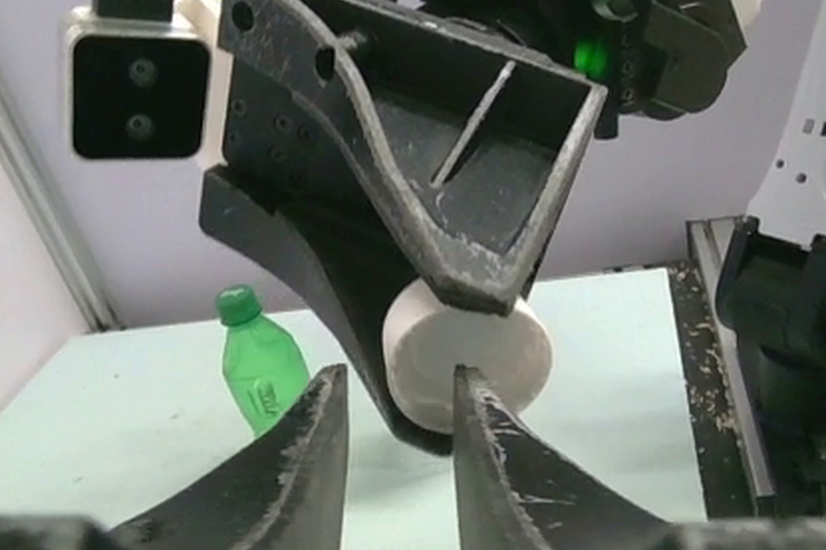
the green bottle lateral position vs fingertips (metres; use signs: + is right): -0.11
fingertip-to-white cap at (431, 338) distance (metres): 0.01
